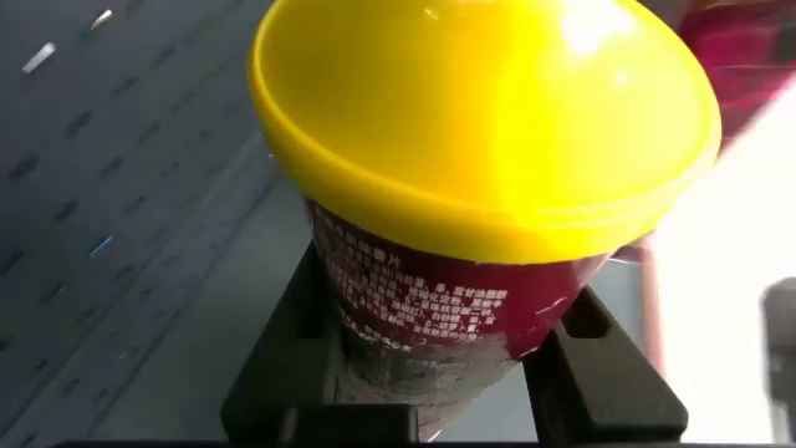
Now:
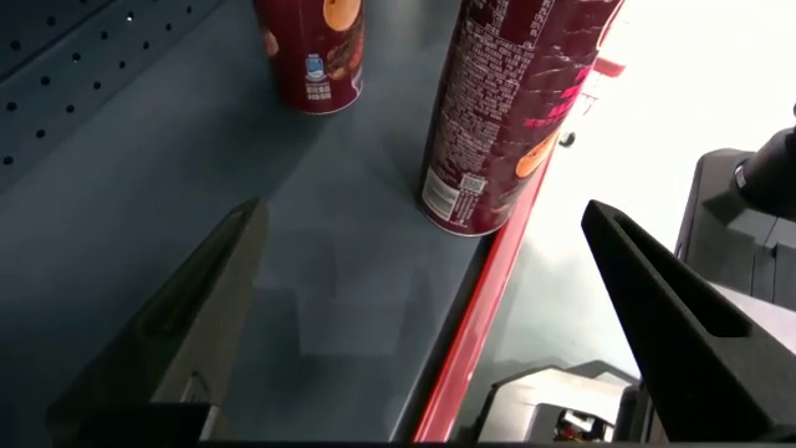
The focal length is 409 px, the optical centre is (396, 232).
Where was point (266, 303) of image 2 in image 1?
out of view
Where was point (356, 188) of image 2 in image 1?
out of view
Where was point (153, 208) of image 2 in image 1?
out of view
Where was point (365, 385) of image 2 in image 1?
out of view
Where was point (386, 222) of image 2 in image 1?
out of view
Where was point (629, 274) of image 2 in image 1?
on the gripper
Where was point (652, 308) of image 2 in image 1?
on the gripper
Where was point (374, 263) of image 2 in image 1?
out of view
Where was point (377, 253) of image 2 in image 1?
out of view
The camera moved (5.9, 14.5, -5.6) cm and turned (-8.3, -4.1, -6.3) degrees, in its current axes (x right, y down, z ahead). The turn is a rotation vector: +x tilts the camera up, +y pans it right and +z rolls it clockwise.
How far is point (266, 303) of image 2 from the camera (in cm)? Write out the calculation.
Match in image 1: out of view, so can't triangulate
Depth by eye ≈ 22.4 cm
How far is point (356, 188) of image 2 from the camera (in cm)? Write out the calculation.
Match in image 1: out of view, so can't triangulate
Depth by eye ≈ 26.3 cm
